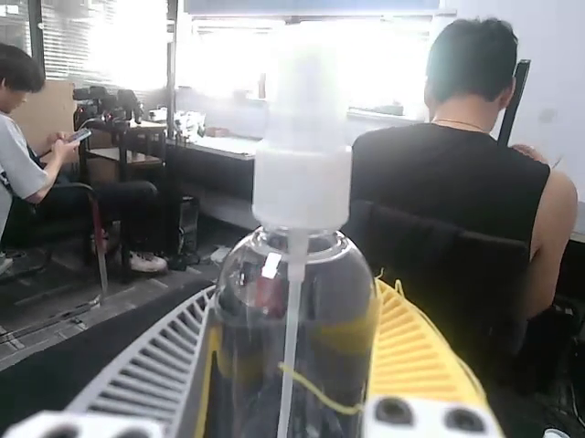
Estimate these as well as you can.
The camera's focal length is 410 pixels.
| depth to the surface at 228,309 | 10.2 centimeters |
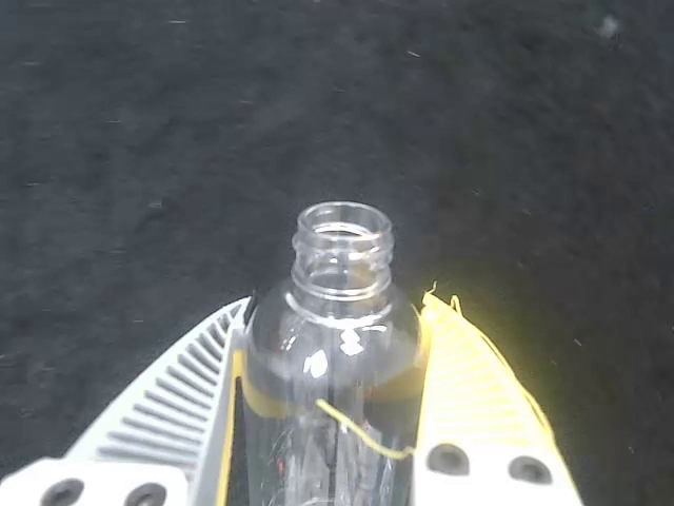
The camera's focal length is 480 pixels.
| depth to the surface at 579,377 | 19.2 centimeters |
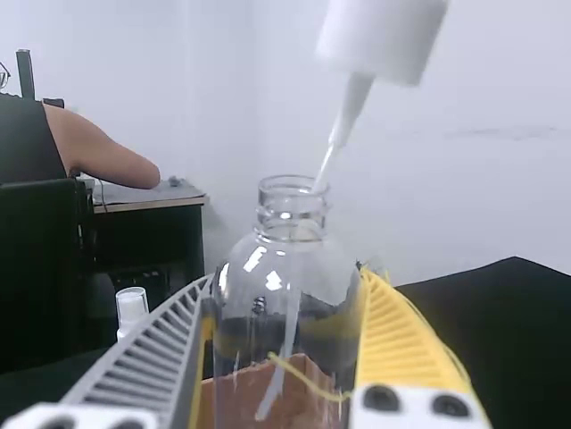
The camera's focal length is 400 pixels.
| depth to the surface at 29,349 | 58.3 centimeters |
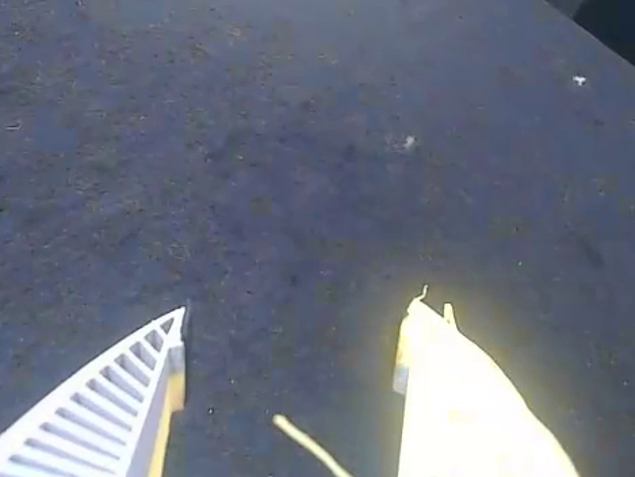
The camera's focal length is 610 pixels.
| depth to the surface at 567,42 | 39.1 centimeters |
